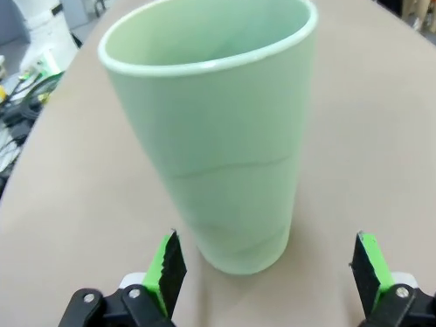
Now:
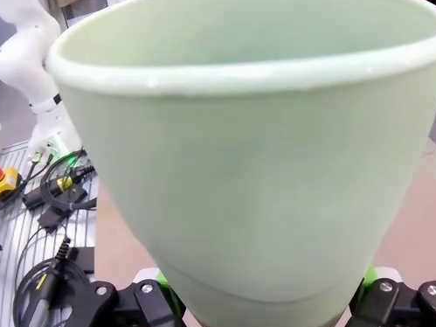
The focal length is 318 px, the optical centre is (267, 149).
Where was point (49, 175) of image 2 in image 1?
[33, 92]
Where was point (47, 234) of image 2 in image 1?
[17, 147]
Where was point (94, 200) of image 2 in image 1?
hidden
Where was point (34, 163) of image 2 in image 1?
[21, 80]
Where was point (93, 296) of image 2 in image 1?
on the gripper
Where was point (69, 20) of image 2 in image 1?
out of view
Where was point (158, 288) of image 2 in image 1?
on the gripper
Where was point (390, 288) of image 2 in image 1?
on the gripper
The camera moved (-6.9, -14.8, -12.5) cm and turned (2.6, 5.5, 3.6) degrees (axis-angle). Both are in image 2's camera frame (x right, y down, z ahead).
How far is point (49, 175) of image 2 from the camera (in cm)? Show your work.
In image 1: (33, 92)
Lens distortion: too large to triangulate
Depth ~ 70.7 cm
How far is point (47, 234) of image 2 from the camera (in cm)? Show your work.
In image 1: (17, 147)
Lens distortion: too large to triangulate
Depth ~ 61.1 cm
